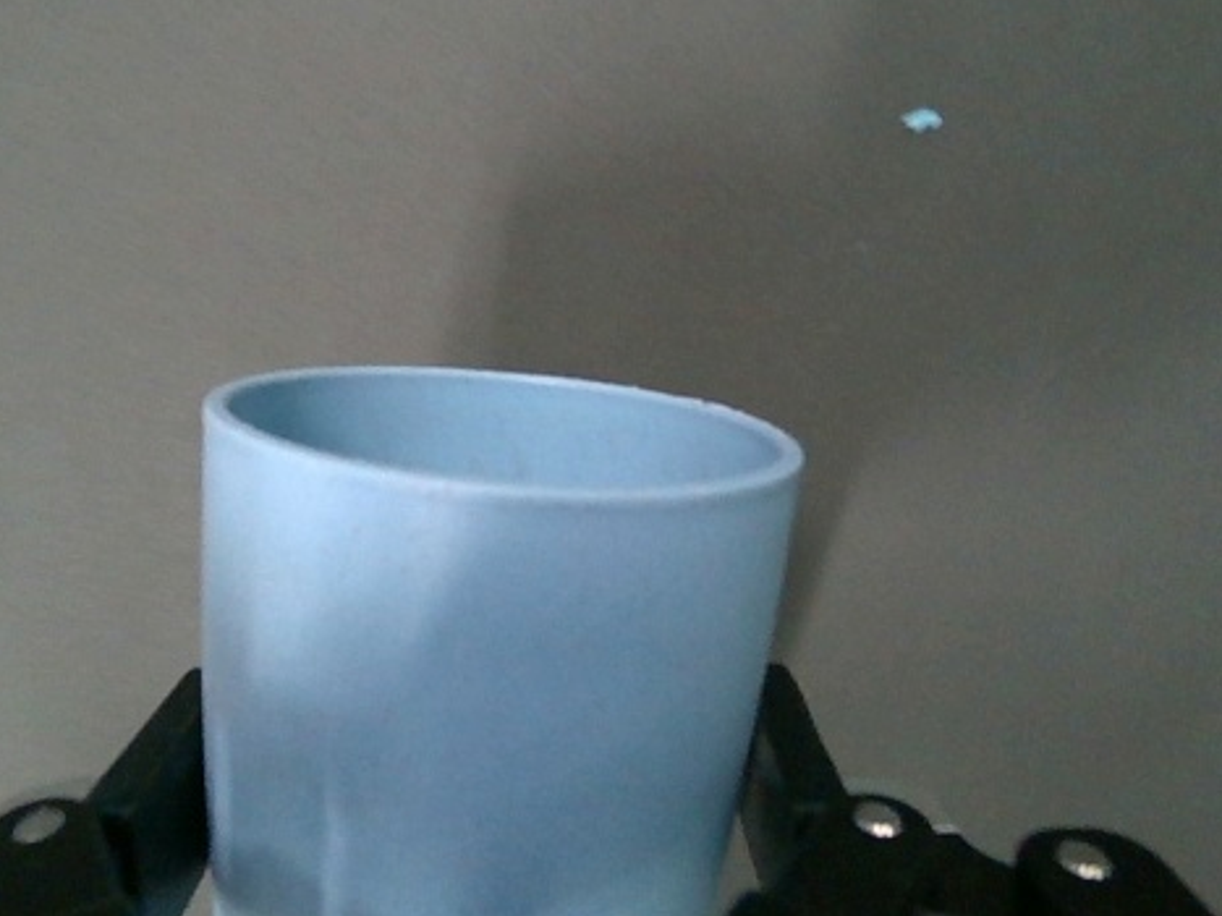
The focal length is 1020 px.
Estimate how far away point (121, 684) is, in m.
0.242
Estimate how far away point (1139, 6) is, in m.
0.210
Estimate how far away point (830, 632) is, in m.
0.234
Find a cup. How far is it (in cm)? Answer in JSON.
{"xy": [488, 590], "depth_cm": 10.1}
